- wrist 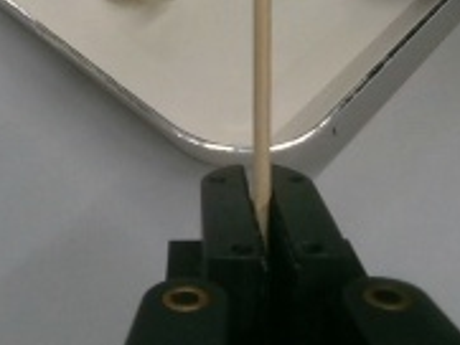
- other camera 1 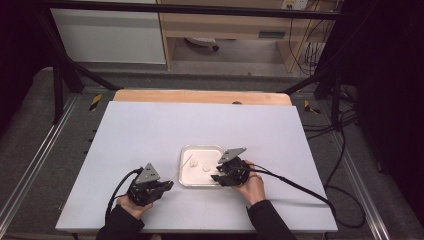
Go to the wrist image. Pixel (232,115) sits 168 millimeters from the camera.
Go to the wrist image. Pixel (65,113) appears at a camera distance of 163 millimeters.
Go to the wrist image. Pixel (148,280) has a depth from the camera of 139 millimeters.
